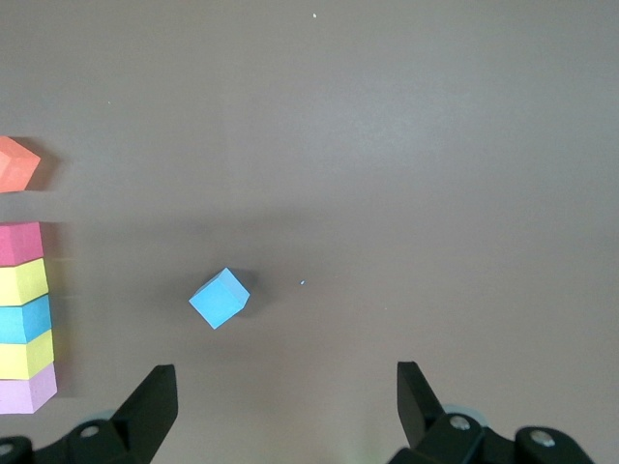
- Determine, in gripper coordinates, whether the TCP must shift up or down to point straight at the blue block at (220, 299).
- down
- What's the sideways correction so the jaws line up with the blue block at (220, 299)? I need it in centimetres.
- left by 12.4cm
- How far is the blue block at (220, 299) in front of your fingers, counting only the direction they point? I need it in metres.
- 0.394m
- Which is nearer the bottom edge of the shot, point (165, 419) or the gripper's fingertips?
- point (165, 419)
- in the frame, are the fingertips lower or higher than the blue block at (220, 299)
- lower
